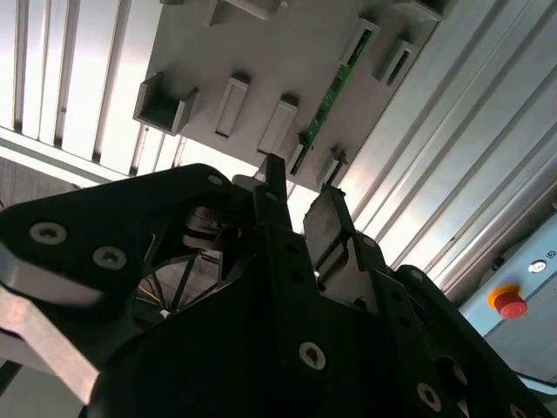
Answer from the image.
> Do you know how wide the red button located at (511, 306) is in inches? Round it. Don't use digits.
one inch
